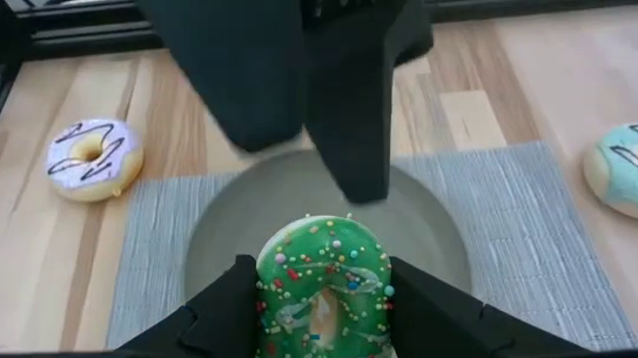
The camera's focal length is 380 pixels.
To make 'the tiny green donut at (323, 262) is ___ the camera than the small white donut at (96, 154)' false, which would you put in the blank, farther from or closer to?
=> farther from
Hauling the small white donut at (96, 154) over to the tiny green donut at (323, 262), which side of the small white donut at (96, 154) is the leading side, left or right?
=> right
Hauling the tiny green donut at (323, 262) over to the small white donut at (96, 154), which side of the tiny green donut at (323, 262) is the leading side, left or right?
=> left
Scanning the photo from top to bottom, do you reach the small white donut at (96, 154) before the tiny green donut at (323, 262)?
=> yes
